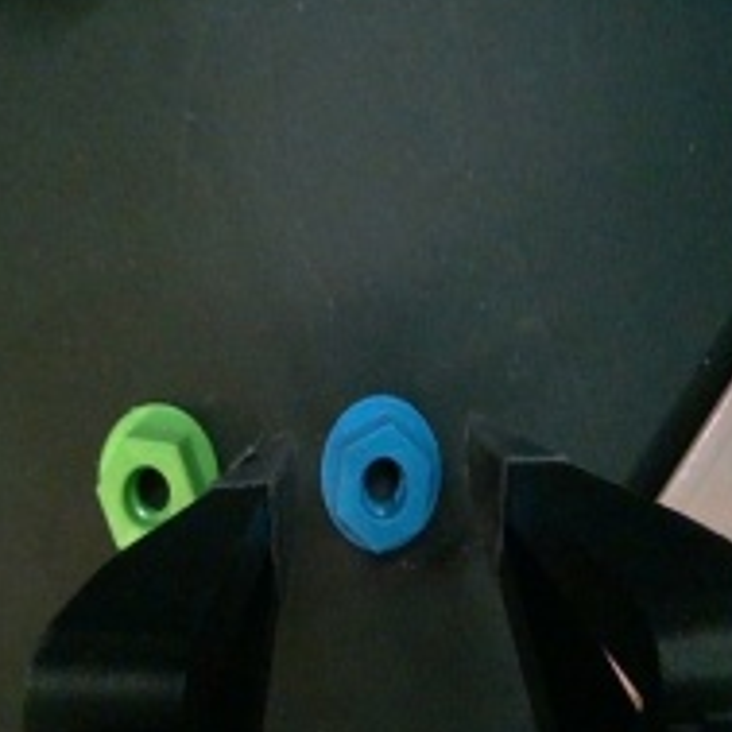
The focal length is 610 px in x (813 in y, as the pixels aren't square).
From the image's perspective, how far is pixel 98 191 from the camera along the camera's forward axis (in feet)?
0.54

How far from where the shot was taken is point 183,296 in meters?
0.17

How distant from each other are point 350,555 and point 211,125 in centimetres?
9.5

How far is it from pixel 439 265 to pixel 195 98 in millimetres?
73

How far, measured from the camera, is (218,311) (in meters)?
0.17

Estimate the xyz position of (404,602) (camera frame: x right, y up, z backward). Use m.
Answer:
(0.011, -0.049, -0.167)

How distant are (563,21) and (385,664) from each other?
0.455 ft

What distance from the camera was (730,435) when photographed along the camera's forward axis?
0.17 metres

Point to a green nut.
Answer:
(156, 466)

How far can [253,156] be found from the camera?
16.3cm

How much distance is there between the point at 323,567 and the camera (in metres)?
0.17

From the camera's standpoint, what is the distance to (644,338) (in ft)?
0.55

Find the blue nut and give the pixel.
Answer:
[381, 474]

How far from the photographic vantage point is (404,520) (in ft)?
0.49

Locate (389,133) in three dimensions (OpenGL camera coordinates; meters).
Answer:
(0.006, 0.046, -0.164)

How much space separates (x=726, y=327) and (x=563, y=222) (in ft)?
0.16
